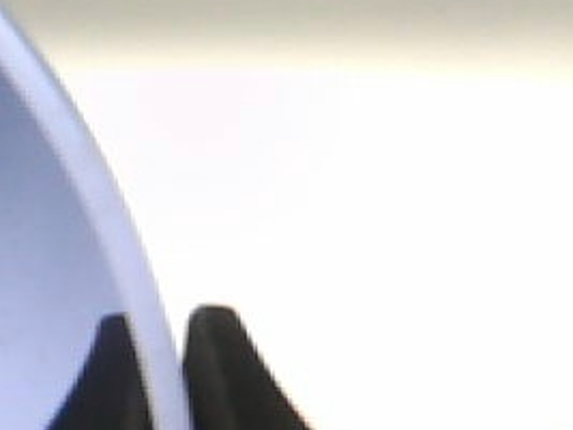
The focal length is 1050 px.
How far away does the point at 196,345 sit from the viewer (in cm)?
10.5

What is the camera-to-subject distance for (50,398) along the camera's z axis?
0.136 m

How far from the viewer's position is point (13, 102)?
12.3 centimetres

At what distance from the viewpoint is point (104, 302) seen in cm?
12.8

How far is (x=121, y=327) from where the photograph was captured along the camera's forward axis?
108mm

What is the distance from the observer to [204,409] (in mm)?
93

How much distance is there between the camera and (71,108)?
97 mm
